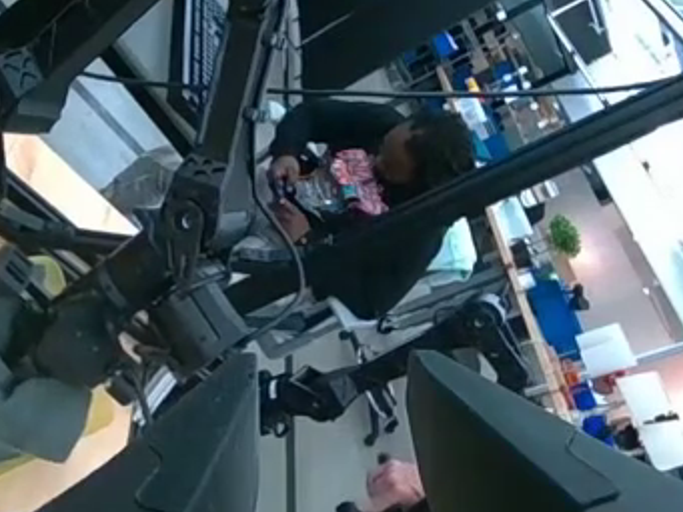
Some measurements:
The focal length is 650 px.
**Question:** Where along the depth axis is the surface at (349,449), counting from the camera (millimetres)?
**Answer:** Looks like 3385 millimetres.

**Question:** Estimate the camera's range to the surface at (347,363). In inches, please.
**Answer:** I'd say 148.9 inches.

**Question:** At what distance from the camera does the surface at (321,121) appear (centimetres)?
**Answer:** The camera is 199.6 centimetres from the surface at (321,121).

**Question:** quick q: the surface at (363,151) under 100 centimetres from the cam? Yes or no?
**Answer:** no

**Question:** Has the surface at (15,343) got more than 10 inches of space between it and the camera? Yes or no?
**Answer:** yes

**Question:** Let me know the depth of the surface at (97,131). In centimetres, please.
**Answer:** Around 230.4 centimetres.

